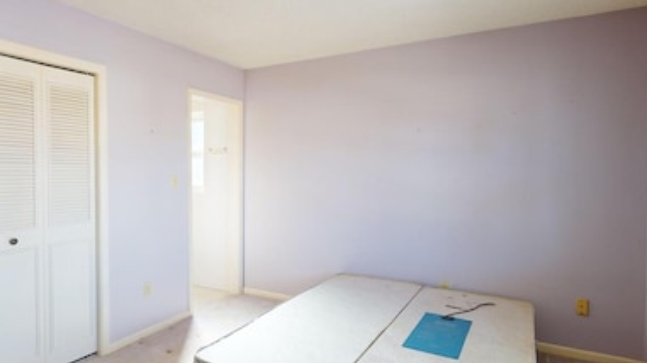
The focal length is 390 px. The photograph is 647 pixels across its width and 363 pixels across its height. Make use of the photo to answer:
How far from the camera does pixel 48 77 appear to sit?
2296 mm

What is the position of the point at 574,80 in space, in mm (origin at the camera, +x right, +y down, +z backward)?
(1737, -717, -3064)

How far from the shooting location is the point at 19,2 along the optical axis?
209 cm

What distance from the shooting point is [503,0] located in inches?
106

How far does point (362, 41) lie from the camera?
11.1ft

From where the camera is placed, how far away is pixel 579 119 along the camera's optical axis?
3062mm

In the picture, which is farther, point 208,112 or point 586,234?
point 208,112

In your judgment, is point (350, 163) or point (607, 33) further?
point (350, 163)

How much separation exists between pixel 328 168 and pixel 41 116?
240cm

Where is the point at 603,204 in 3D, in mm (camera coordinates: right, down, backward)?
(1889, 158, -3017)

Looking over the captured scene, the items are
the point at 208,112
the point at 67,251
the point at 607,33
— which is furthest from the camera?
the point at 208,112

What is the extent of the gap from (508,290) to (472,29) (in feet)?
6.62

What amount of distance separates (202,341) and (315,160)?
191cm

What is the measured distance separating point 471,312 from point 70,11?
3351 mm

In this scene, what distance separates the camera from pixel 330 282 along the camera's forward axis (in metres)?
3.42

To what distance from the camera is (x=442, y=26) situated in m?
3.10

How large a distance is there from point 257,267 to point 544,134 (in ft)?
9.23

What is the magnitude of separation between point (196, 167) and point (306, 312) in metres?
2.52

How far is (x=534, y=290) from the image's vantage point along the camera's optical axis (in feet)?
10.4

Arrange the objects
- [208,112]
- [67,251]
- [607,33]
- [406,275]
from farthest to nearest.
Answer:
[208,112], [406,275], [607,33], [67,251]

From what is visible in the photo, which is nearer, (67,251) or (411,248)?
(67,251)

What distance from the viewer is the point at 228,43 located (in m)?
3.23

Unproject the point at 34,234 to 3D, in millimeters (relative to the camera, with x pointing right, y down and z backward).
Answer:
(-1838, 340, -2262)
